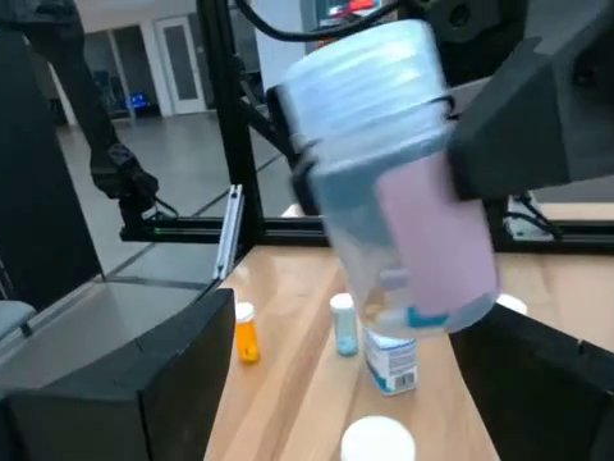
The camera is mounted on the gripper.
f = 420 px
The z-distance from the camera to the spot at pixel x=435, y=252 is 0.079 m.
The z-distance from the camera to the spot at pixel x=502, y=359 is 0.082 m.
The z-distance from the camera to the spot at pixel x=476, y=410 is 0.345 m.
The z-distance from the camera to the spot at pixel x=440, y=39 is 0.148 m.
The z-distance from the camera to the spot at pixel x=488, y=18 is 0.140 m.
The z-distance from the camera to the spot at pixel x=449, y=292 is 0.082 m.
